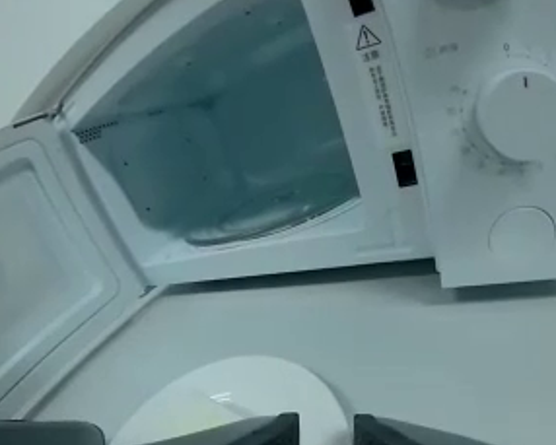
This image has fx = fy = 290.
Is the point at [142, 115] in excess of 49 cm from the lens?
No

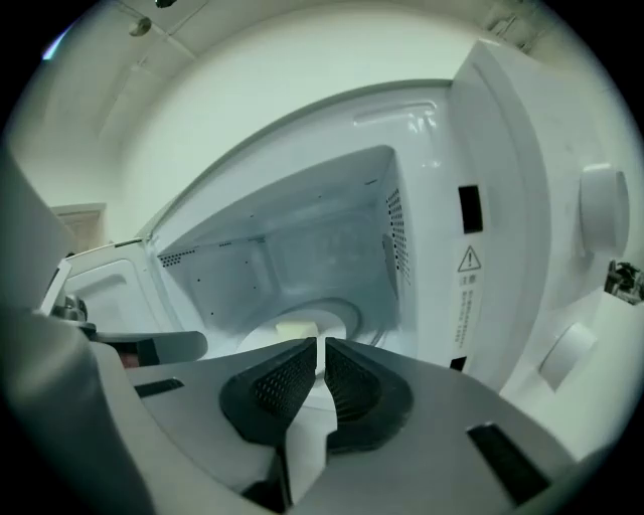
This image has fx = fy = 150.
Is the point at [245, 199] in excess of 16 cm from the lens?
No

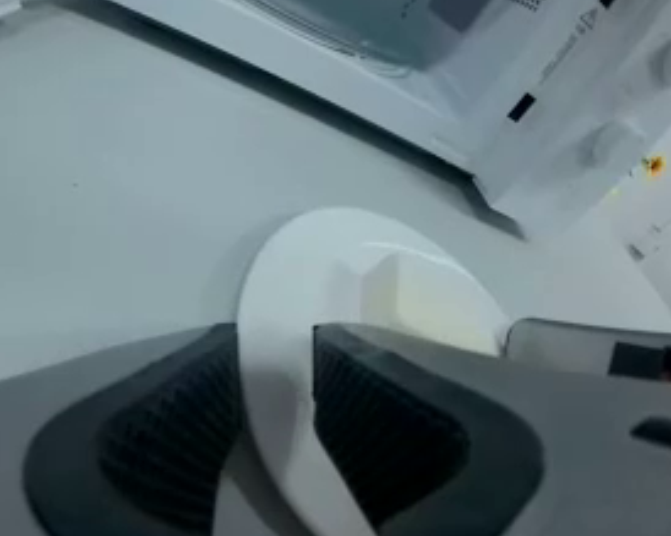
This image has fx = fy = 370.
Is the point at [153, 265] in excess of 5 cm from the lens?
Yes

